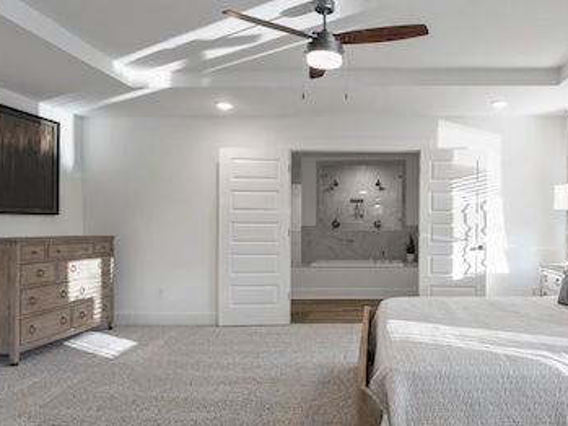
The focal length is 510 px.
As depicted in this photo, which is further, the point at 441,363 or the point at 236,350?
the point at 236,350

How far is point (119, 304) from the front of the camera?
6.18 meters

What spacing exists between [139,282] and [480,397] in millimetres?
4923

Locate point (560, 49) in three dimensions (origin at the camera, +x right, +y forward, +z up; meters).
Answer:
(2.24, 3.87, 1.33)

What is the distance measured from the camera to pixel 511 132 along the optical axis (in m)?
5.58

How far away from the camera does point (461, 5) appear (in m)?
3.20

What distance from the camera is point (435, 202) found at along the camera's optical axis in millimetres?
5673

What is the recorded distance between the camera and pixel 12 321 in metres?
4.47

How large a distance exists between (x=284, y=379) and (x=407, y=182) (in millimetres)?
5634

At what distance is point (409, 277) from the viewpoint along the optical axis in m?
7.99

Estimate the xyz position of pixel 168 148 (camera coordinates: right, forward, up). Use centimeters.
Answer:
(-128, 622, 73)

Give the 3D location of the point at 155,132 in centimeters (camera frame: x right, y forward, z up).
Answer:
(-142, 624, 91)

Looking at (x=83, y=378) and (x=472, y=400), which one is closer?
(x=472, y=400)

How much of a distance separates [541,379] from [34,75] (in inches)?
177

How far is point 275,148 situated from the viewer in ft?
19.7

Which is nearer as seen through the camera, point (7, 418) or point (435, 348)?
point (435, 348)

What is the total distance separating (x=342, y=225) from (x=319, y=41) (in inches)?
234

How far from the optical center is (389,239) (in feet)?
28.3

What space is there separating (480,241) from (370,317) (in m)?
2.83

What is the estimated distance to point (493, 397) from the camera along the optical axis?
1.87m

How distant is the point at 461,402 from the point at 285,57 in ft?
10.8

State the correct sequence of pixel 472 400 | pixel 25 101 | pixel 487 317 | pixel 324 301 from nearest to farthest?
pixel 472 400 → pixel 487 317 → pixel 25 101 → pixel 324 301

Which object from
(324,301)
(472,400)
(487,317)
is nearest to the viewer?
(472,400)
